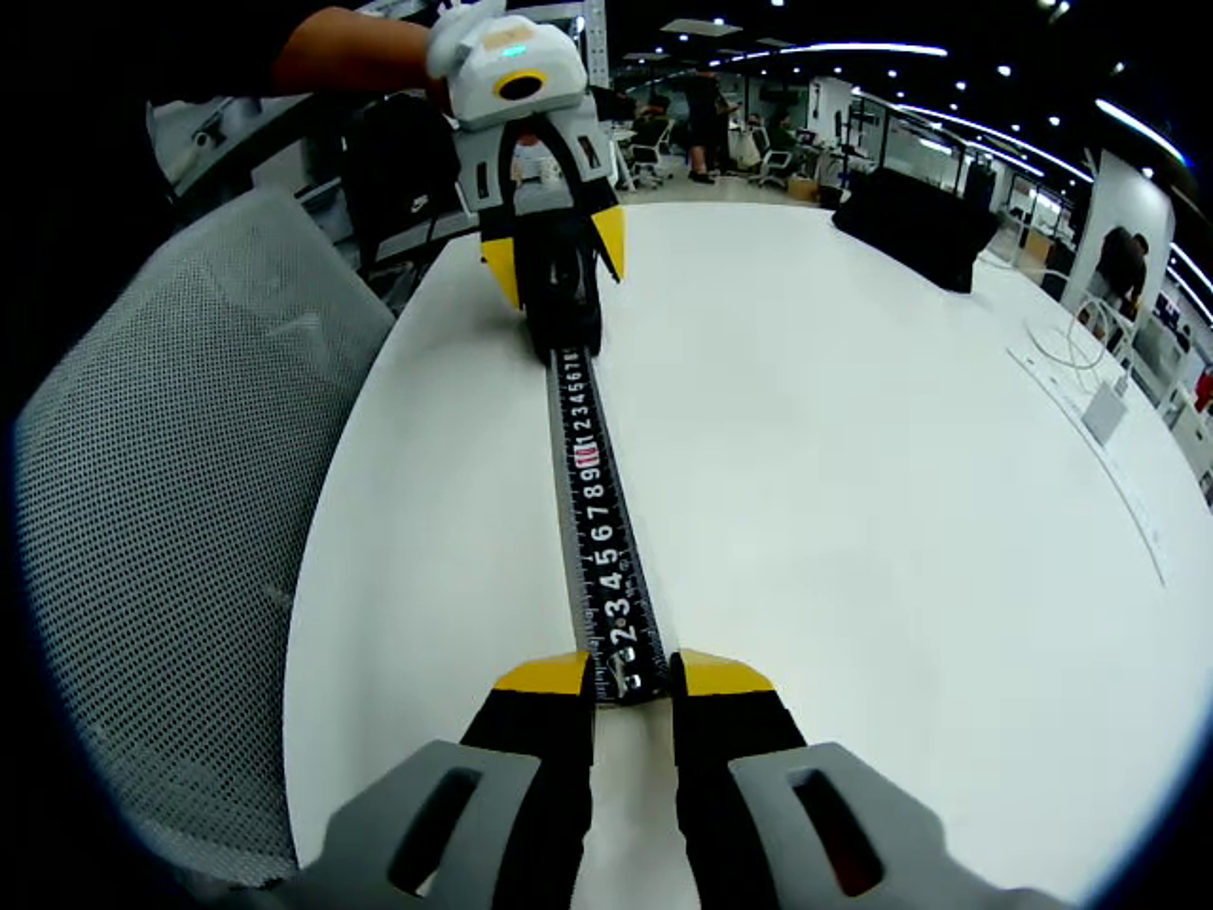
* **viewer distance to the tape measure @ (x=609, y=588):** 133mm
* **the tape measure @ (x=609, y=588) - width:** 25mm
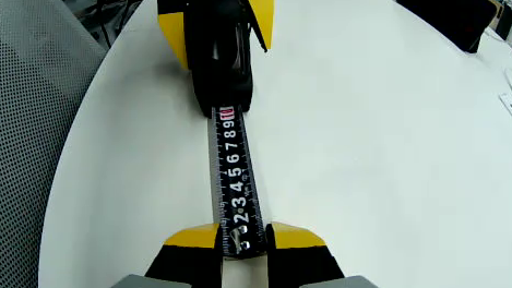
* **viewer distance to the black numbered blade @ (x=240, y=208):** 123mm
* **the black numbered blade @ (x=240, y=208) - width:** 21mm
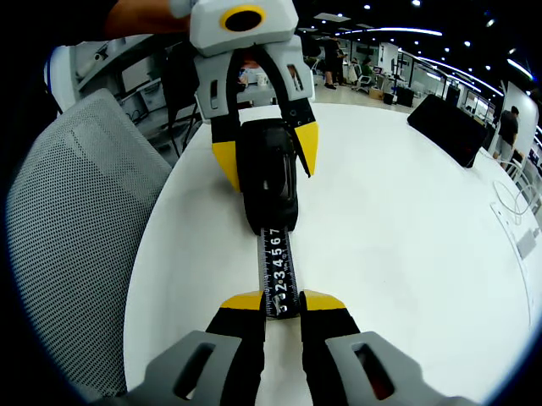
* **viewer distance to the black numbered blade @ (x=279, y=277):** 125mm
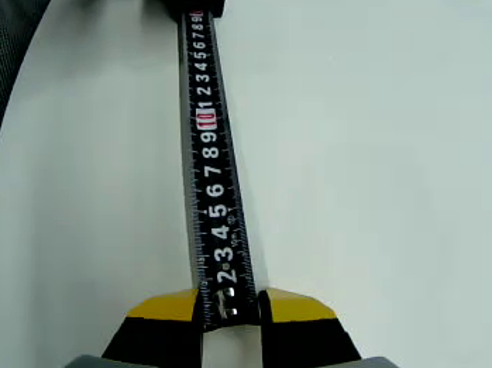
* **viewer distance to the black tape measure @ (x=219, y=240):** 125mm
